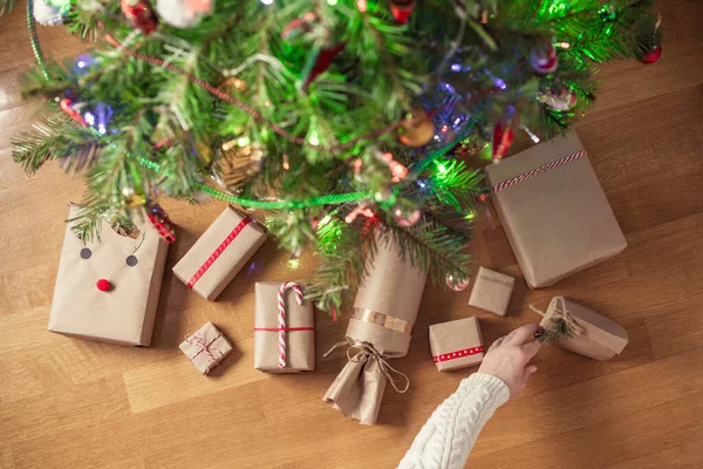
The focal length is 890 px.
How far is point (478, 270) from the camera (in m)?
1.76
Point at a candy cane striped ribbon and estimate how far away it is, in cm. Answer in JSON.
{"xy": [537, 171], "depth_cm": 166.5}
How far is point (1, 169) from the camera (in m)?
1.81
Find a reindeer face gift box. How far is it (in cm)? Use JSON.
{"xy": [109, 285], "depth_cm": 168.8}
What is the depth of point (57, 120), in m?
1.31
